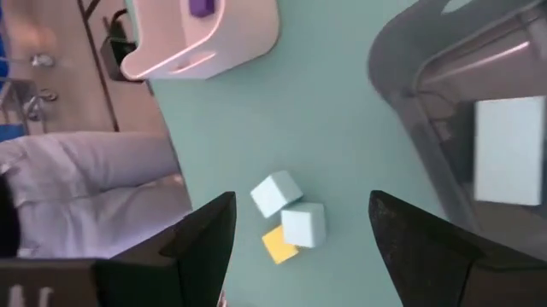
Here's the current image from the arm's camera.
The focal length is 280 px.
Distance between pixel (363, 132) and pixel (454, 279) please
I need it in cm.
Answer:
16.7cm
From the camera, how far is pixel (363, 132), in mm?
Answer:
219mm
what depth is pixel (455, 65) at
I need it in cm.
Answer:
17.8cm
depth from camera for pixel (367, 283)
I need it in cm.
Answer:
23.0cm
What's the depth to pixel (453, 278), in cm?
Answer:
6.2cm
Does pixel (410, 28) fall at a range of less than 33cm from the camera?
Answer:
yes
